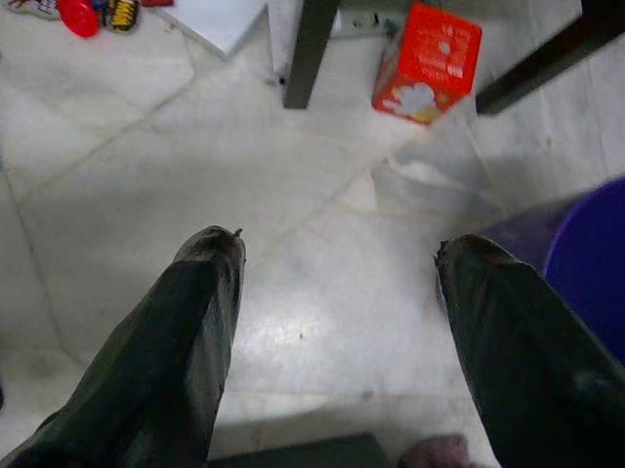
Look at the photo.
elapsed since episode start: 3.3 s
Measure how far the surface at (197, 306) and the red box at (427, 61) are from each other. It's about 58.1 centimetres.
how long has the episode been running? It's been running for 3.3 s.
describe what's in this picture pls Two dark gripper fingers are open above a pale tiled floor, with a red box, dark furniture legs, a blue-purple round container and some small colorful items around the edges.
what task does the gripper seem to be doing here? reaching toward the floor, nothing grasped
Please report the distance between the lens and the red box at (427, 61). It's about 55.5 centimetres away.
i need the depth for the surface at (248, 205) It's about 62.1 centimetres away.
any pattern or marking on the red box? It has pale flower shapes printed on it.
